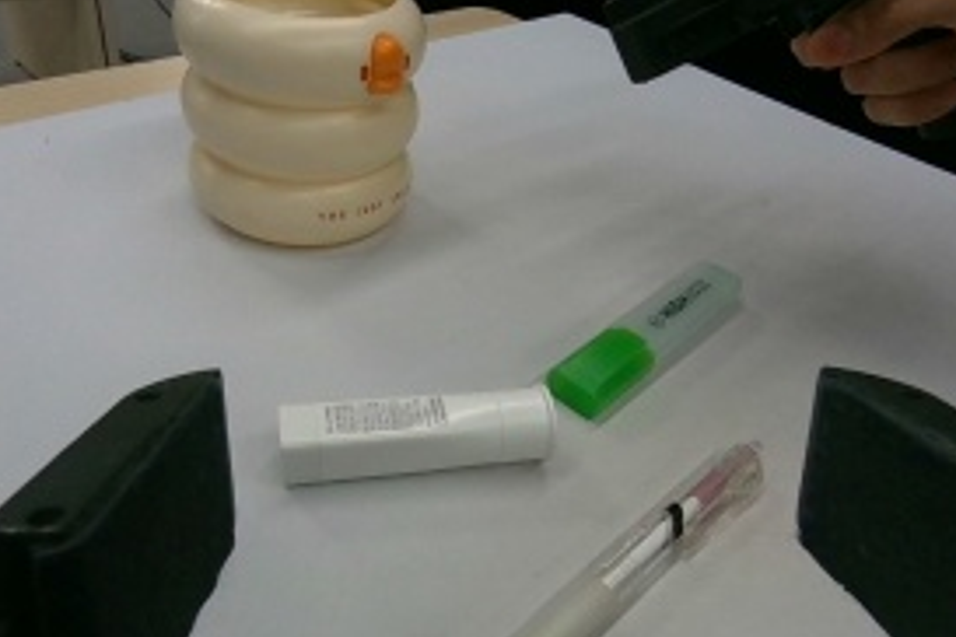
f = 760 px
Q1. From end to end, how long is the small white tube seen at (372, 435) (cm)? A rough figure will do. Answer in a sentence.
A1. Physically, the small white tube seen at (372, 435) is about 9 centimetres in length.

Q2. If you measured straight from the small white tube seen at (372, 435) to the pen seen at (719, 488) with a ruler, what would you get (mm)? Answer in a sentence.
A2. As the crow flies, the small white tube seen at (372, 435) to the pen seen at (719, 488) is 121 millimetres.

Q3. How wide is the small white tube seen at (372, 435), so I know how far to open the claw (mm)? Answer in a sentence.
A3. Measured across, the small white tube seen at (372, 435) comes to 24 millimetres.

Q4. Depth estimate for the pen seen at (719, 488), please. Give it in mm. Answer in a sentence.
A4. The camera is separated from the pen seen at (719, 488) by 261 millimetres.

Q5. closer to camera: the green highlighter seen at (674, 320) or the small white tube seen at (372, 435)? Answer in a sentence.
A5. Between the small white tube seen at (372, 435) and the green highlighter seen at (674, 320), the nearer to the camera turns out to be the small white tube.

